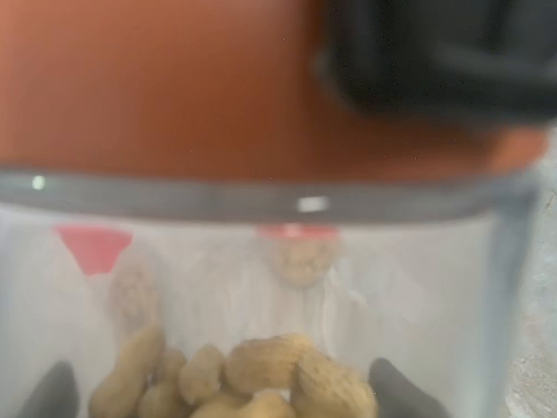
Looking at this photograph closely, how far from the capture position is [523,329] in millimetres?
306

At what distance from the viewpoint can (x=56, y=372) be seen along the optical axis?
21.4 centimetres

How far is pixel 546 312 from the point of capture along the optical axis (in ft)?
1.03

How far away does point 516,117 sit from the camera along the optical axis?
0.244 feet

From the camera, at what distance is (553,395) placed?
276 mm

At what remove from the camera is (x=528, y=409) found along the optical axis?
0.893ft
